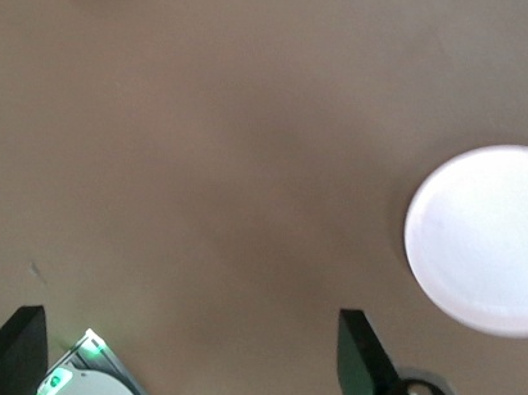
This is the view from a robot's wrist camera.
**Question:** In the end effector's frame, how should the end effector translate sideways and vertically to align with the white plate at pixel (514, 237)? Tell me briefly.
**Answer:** The gripper should go 29.1 cm right and 7.2 cm down.

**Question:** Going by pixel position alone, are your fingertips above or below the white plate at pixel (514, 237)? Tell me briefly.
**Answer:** In the image, the fingertips are below the white plate at pixel (514, 237).

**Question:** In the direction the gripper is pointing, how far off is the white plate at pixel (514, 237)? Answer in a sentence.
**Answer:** The fingertips would come level with the white plate at pixel (514, 237) after a forward move of 30.9 cm.

